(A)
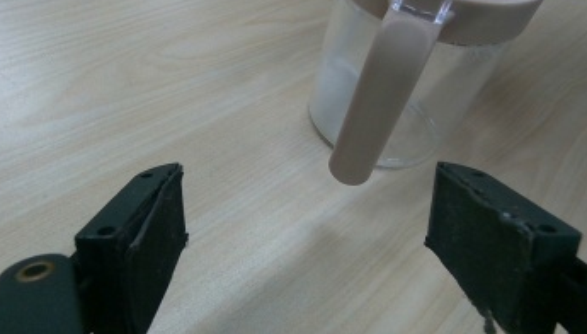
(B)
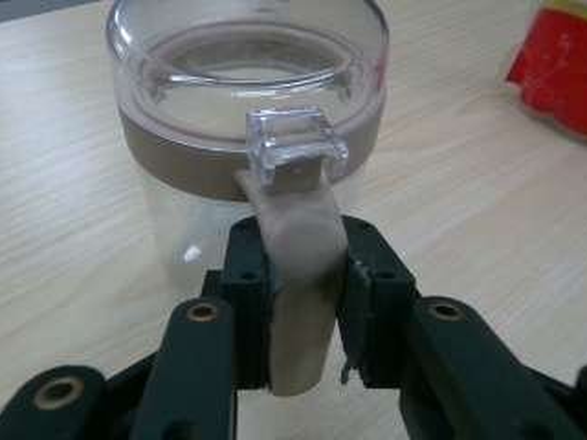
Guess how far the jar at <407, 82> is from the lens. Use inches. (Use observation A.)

4.7 inches

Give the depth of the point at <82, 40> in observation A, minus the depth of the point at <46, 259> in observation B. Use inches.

1.8 inches

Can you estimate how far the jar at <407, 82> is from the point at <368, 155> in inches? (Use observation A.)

1.3 inches

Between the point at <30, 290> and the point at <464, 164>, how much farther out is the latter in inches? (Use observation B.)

2.8 inches

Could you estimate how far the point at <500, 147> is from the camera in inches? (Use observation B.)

10.0 inches

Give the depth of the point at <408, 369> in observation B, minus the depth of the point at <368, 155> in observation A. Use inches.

-2.6 inches

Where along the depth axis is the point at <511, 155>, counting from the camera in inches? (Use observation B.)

9.8 inches

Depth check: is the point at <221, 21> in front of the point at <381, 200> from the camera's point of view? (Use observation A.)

nope

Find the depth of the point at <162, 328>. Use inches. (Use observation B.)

6.3 inches

